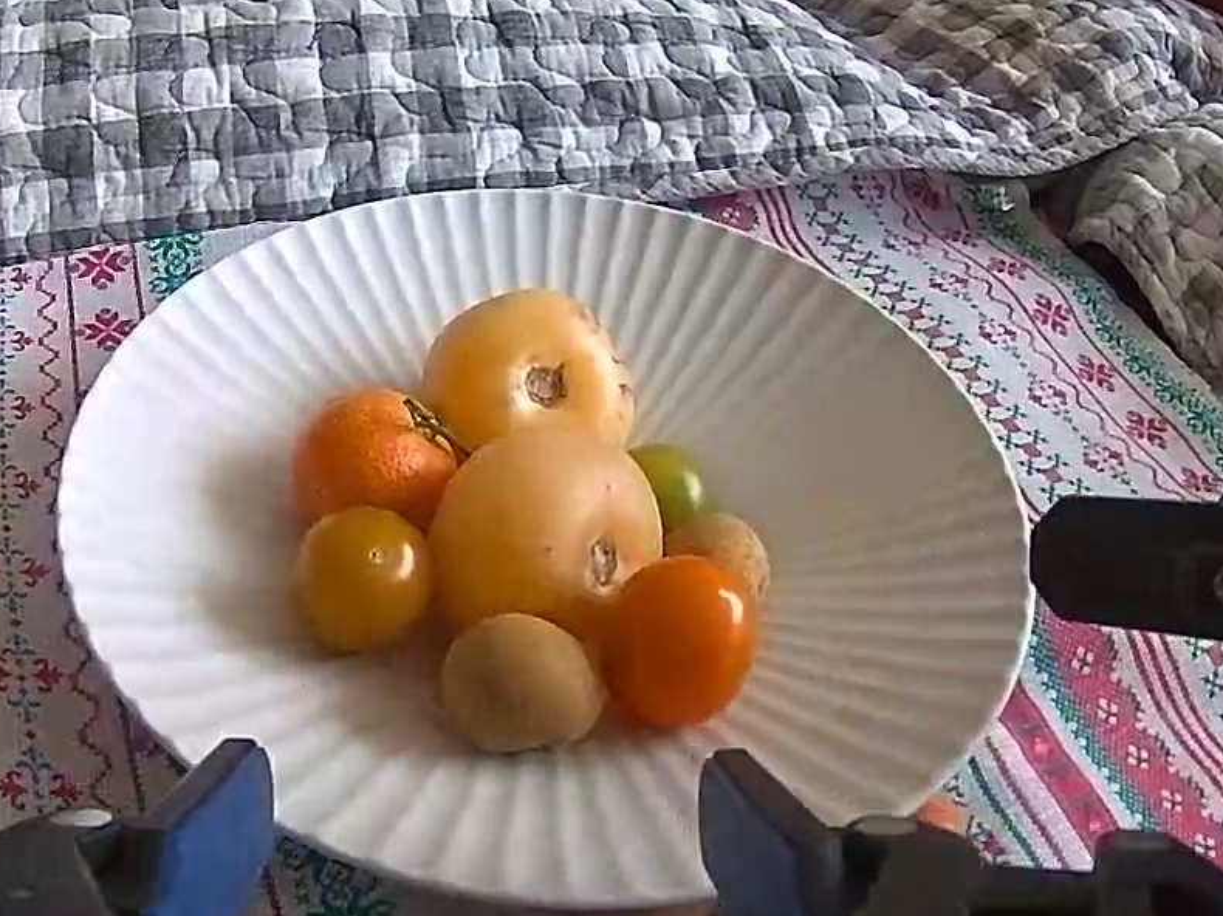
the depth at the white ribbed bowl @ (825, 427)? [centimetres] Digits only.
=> 28.4
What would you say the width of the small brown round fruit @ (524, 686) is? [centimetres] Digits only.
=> 2.9
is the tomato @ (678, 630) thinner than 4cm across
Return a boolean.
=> true
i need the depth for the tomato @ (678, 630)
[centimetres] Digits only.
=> 21.6
